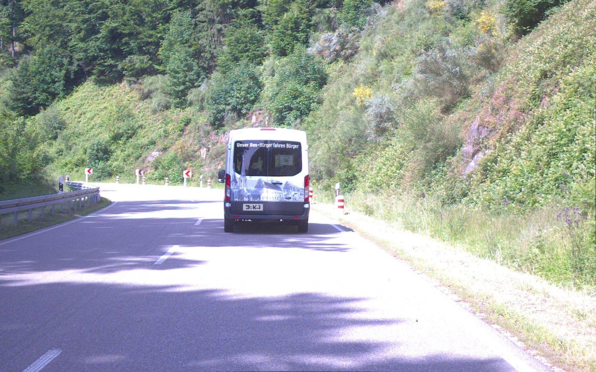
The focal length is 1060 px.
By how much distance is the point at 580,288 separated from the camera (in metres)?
14.8

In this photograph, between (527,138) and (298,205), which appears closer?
(298,205)

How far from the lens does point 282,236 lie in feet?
77.2

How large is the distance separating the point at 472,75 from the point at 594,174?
17607 millimetres

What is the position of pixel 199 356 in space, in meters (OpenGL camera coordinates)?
(-0.78, -1.40, -8.61)

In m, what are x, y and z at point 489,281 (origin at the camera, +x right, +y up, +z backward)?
(2.52, -1.29, -13.84)

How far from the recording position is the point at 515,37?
43.1 meters

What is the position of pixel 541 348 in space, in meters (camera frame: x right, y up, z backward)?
(2.11, -1.42, -9.14)

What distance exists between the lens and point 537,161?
79.3 feet

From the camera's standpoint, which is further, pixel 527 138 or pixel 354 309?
pixel 527 138

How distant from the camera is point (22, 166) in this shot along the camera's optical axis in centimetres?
5066

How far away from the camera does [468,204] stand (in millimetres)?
26700

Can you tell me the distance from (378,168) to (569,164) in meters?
29.7

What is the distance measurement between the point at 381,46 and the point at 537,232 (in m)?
61.0

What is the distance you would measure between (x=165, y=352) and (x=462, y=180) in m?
20.9

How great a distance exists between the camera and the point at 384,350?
8938 millimetres

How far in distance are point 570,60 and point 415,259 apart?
12.7m

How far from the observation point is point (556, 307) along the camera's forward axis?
11.5 m

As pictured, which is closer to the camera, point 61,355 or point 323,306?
point 61,355

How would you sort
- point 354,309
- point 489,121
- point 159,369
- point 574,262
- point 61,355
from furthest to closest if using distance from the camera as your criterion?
point 489,121, point 574,262, point 354,309, point 61,355, point 159,369

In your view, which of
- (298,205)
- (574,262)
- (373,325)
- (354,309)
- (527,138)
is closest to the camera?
(373,325)

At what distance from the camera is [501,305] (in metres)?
11.8

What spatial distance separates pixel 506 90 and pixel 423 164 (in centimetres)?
687
